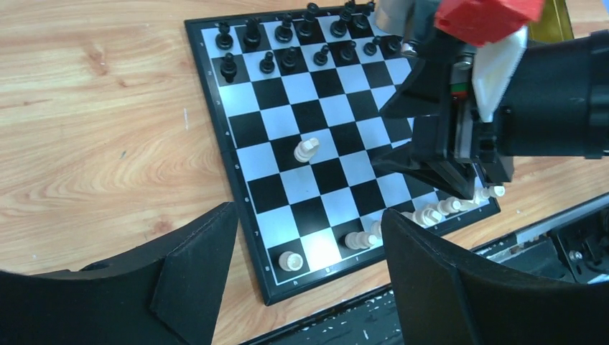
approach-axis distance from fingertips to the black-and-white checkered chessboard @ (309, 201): 88 millimeters
